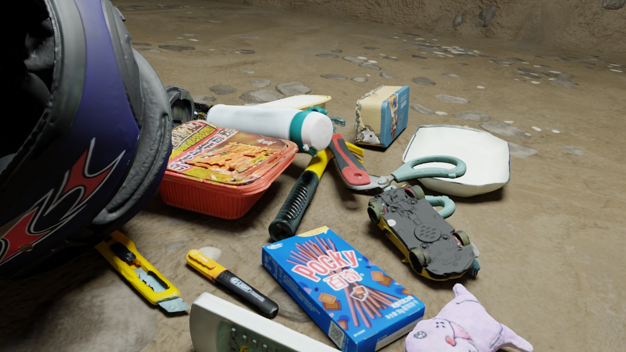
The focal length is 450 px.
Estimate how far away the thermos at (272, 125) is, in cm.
70.6
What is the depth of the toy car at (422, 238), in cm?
52.0
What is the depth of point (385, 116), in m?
0.824
